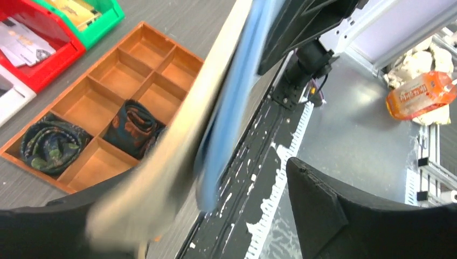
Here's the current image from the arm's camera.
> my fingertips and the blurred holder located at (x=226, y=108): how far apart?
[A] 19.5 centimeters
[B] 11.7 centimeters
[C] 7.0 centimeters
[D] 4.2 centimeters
[C]
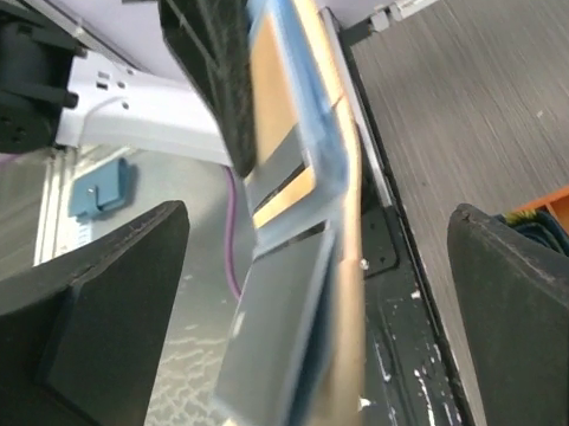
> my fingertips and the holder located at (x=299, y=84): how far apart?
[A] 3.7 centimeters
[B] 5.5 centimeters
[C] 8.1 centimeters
[A]
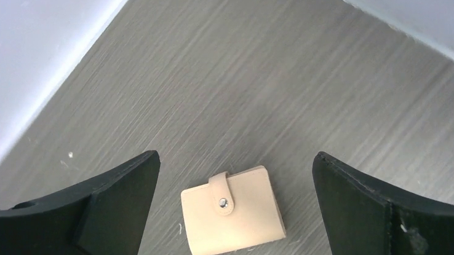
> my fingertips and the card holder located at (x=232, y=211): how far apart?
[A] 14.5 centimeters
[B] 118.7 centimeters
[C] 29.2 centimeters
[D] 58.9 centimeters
[A]
